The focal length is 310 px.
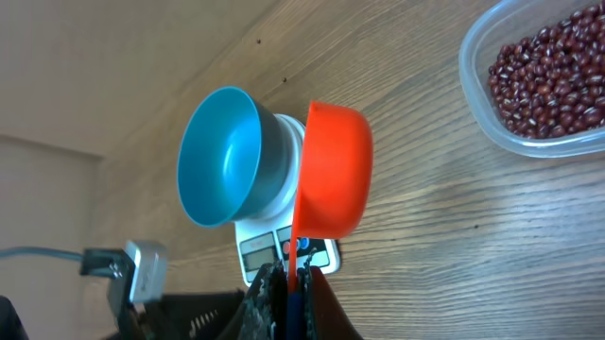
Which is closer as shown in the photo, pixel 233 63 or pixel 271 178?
pixel 271 178

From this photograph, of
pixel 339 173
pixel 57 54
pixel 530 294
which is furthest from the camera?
pixel 57 54

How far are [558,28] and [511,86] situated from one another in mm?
49

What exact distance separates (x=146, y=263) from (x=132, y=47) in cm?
47.5

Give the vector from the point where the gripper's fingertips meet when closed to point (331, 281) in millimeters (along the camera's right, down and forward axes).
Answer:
(36, 93, 251)

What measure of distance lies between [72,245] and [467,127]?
1010 millimetres

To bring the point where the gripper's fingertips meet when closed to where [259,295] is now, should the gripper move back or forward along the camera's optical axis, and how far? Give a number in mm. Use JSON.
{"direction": "back", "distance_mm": 24}

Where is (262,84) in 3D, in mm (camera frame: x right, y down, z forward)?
(-60, -135, 491)

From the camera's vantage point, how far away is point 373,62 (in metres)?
0.361

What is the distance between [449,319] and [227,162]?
32.2 centimetres

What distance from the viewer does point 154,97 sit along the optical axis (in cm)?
69.2

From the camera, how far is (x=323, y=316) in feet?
0.204

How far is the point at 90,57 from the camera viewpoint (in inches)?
22.29

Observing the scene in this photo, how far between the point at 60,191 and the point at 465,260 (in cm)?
100.2

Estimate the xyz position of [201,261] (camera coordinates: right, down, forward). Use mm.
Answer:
(-164, 154, 511)

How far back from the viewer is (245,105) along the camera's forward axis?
382mm

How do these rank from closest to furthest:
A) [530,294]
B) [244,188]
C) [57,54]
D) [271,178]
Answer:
1. [530,294]
2. [271,178]
3. [244,188]
4. [57,54]

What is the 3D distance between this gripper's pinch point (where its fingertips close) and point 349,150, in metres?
0.051

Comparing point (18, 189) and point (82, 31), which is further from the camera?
point (18, 189)

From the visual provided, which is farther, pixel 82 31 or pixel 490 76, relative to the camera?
pixel 82 31

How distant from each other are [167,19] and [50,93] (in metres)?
0.342

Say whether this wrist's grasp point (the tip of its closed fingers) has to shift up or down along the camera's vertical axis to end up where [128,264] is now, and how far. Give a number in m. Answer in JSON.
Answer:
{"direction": "down", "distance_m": 0.038}

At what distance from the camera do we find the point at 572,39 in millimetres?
213

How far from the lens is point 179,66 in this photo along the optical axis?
2.017 ft

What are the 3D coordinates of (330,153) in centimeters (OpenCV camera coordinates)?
(1.1, -0.6, 11.6)

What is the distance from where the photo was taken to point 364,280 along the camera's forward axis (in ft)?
1.051

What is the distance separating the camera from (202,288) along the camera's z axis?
0.496 meters
